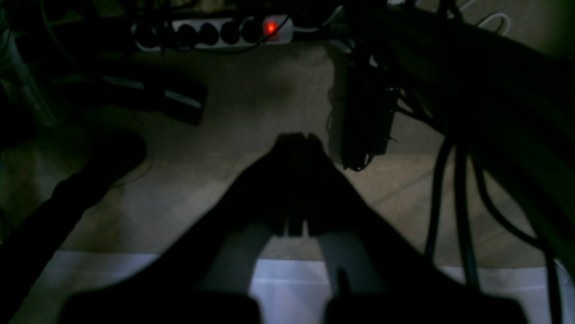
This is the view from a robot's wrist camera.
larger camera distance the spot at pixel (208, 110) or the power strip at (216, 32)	the spot at pixel (208, 110)
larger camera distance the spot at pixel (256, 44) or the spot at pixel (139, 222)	the spot at pixel (139, 222)
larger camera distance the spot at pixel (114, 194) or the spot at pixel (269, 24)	the spot at pixel (114, 194)
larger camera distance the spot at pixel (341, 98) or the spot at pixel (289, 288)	the spot at pixel (289, 288)
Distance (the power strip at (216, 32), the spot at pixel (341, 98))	33.4 cm
